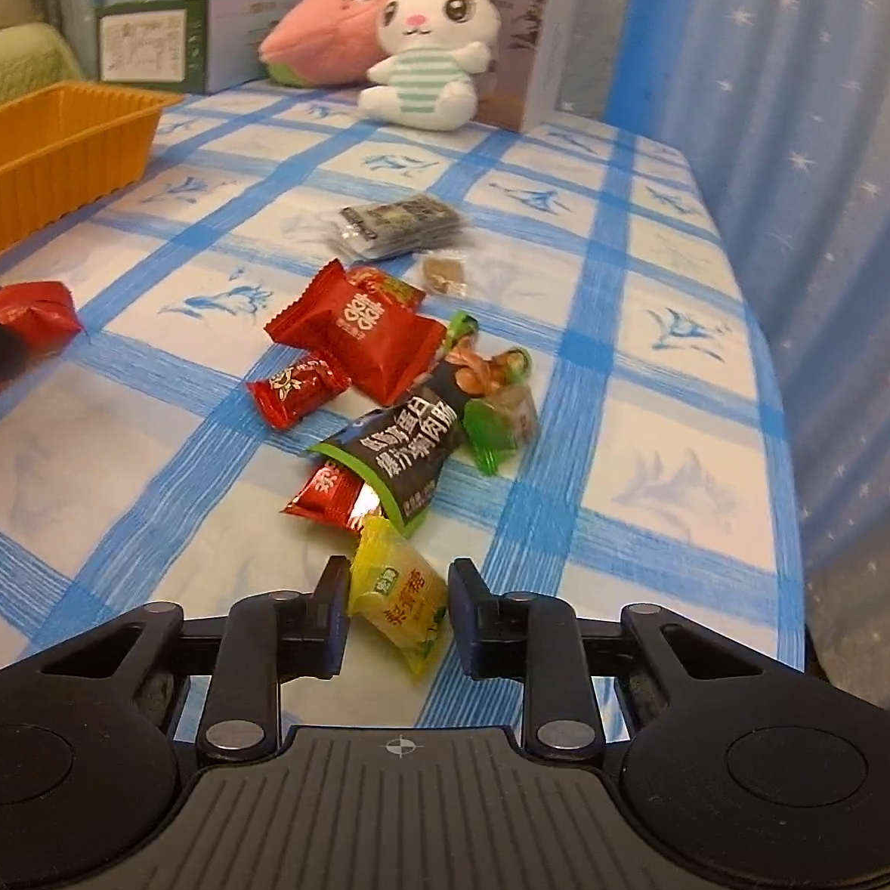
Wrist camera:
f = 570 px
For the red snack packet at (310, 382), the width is 20 mm.
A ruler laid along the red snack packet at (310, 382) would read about 38 mm.
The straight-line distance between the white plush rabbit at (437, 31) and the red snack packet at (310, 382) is 404 mm.
